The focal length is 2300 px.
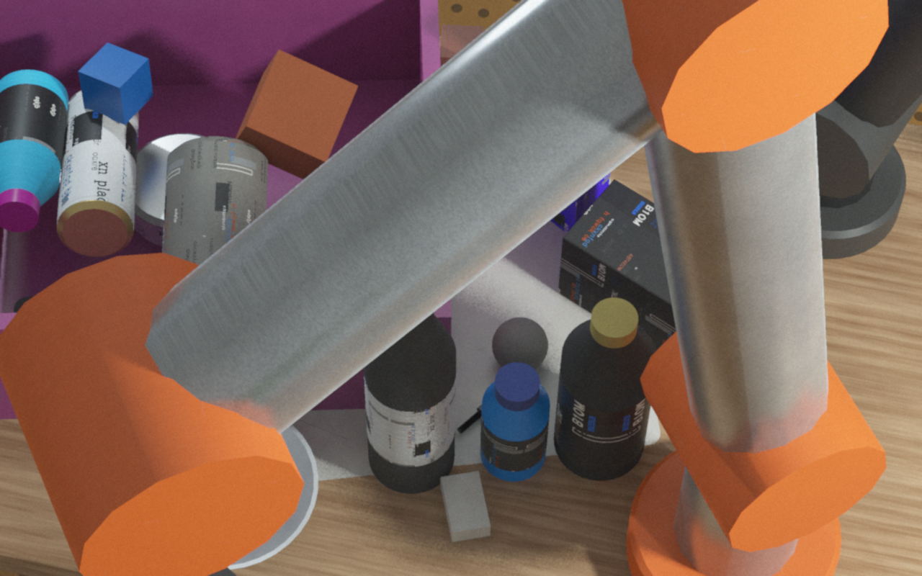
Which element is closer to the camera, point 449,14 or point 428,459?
point 428,459

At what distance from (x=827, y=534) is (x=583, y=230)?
10.65 inches

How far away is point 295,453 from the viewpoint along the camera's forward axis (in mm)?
1573

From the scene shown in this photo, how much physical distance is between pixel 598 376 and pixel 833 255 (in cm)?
27.9

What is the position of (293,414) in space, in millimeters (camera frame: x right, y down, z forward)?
(-76, 57, 1036)

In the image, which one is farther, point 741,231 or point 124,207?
point 124,207

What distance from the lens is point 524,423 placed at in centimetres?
152.2

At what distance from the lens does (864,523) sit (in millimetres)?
1570

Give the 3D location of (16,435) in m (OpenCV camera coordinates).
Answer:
(-0.310, 0.103, 1.599)

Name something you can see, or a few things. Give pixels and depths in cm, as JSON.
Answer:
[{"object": "can", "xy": [96, 181], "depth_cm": 159.7}]

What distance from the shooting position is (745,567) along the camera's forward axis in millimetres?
1486

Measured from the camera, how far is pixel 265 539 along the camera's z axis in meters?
1.076

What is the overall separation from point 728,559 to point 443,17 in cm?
144.2

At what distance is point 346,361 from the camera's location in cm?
101.9

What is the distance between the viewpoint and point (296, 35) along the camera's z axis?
67.51 inches

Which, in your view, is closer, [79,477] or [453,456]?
[79,477]

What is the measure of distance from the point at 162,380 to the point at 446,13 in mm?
1845

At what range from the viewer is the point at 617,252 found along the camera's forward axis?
159.8 cm
